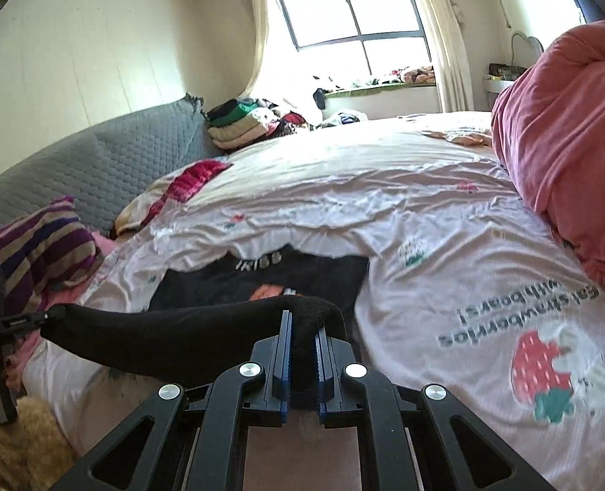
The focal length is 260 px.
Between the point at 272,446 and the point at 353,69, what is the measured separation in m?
3.65

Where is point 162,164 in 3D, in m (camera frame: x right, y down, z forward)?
(-0.875, -0.518, 1.408)

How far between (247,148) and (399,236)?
1.62 metres

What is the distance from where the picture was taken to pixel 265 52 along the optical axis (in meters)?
2.11

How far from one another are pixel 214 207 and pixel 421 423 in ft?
2.85

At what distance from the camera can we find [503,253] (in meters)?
0.31

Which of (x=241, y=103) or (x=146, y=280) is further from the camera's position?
(x=241, y=103)

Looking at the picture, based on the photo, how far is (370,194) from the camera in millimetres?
595

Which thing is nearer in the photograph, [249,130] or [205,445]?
[205,445]

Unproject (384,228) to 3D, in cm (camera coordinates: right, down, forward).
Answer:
(15.0, -3.2, 46.2)

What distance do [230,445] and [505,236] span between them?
0.47 m

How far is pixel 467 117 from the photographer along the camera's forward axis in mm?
1173

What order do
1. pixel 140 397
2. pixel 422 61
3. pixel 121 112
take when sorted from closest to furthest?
pixel 140 397
pixel 121 112
pixel 422 61

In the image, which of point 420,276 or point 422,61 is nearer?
point 420,276

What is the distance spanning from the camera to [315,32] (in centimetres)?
254.3

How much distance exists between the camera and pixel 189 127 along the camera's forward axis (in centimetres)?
168.7

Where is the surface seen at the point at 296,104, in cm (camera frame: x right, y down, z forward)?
(-5.3, -138.7, 228.9)

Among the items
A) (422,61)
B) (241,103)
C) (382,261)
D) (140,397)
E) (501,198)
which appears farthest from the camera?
(422,61)

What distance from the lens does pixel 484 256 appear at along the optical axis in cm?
32.1

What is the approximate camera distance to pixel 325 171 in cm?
85.3

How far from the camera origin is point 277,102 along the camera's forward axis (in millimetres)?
2163

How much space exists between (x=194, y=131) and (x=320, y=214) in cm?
163.6

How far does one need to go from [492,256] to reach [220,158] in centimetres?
172.8
